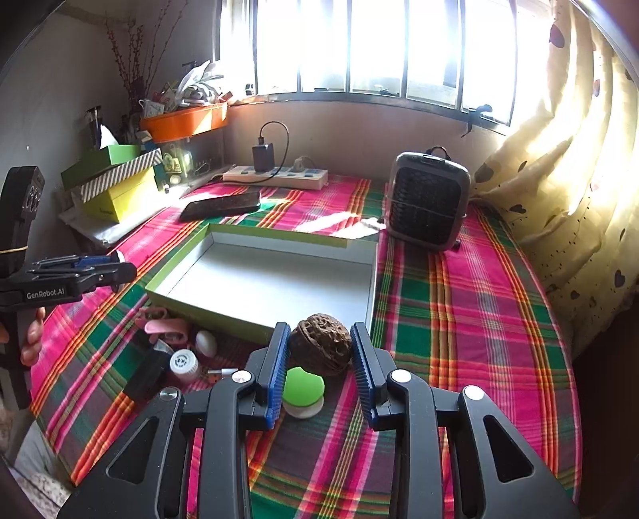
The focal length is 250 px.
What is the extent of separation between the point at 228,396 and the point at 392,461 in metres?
0.15

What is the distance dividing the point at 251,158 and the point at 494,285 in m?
0.72

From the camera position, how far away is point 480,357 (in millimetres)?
202

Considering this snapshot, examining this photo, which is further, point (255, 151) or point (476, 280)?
point (255, 151)

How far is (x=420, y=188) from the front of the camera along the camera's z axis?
11.85 inches

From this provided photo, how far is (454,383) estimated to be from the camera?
0.608ft

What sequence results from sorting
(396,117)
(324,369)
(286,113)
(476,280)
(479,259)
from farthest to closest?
(286,113) → (396,117) → (479,259) → (476,280) → (324,369)

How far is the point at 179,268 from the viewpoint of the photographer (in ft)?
0.93

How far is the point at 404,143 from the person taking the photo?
52.0 cm

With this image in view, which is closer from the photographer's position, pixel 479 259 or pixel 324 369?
pixel 324 369

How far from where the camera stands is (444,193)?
0.934 ft

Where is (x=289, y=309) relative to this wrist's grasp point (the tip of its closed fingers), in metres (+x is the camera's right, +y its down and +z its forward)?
(-0.031, 0.008, 0.128)

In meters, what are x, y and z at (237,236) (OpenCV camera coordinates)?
(-0.114, -0.044, 0.335)

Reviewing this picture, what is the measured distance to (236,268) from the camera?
12.14 inches

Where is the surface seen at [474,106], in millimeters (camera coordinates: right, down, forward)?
(372, -382, 400)

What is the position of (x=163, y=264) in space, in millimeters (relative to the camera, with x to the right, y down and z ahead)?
(-233, -4, 319)

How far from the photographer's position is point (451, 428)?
0.06 meters

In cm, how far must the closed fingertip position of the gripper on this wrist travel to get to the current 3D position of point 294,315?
12.6

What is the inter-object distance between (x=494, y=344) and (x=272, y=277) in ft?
0.90

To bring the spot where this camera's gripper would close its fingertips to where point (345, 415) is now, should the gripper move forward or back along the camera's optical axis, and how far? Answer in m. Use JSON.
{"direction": "forward", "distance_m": 0.043}

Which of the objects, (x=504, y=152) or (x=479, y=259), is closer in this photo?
(x=479, y=259)

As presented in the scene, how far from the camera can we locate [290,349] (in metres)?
0.11

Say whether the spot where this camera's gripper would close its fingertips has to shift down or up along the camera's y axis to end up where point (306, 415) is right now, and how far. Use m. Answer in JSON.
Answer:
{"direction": "down", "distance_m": 0.077}

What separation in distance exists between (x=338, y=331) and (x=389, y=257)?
0.804ft

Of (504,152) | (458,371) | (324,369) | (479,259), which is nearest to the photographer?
(324,369)

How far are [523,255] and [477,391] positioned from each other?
45.3 centimetres

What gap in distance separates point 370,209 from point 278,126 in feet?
1.29
